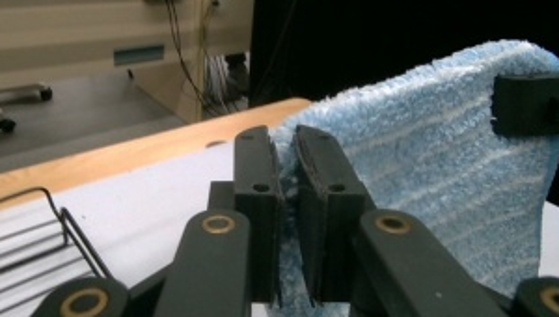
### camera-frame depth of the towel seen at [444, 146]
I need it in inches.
5.9 inches.

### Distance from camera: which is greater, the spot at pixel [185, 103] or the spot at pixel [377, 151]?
The spot at pixel [185, 103].

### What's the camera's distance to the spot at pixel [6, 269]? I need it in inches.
12.3 inches.

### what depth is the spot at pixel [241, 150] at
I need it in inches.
3.8 inches.

